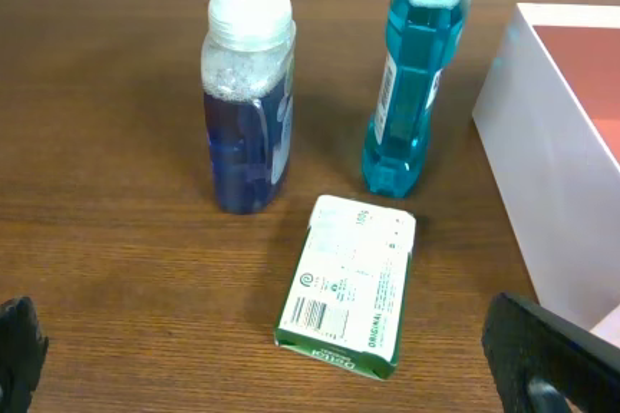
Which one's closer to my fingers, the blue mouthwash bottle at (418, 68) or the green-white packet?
the green-white packet
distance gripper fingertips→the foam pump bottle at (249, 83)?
15.0 centimetres
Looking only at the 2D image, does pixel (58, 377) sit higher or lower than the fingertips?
lower
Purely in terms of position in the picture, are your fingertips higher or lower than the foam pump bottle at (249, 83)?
lower
